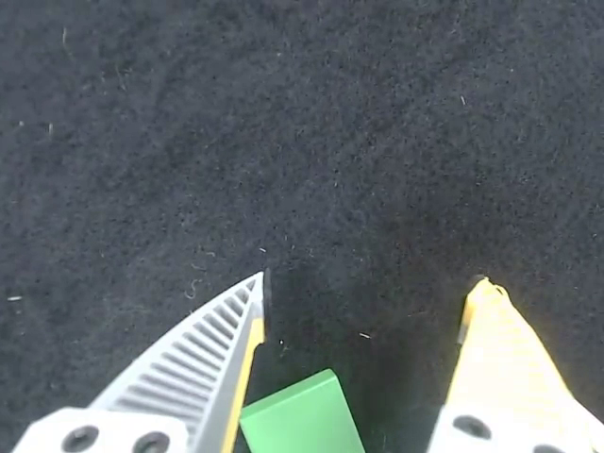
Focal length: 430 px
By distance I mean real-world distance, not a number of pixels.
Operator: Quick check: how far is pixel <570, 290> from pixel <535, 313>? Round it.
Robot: approx 0.02 m
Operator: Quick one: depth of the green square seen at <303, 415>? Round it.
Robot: I'd say 0.14 m.
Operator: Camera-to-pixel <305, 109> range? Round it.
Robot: About 0.15 m.
